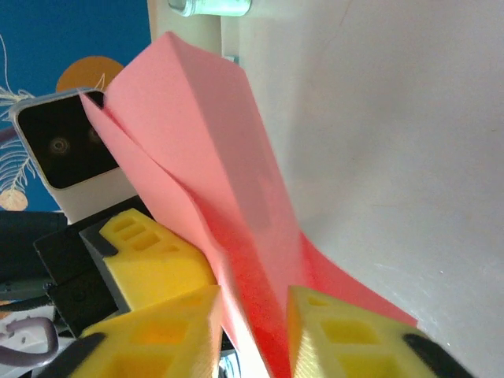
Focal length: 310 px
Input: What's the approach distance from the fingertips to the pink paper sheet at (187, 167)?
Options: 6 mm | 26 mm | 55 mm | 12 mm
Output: 26 mm
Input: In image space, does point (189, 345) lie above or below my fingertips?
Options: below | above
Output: below
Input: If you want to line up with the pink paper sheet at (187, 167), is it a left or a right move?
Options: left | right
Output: left
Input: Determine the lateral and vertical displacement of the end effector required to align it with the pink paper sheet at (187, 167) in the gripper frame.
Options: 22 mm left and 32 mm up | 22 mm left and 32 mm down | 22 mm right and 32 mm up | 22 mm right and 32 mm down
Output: 22 mm left and 32 mm up
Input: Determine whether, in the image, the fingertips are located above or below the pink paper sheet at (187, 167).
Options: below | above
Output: below
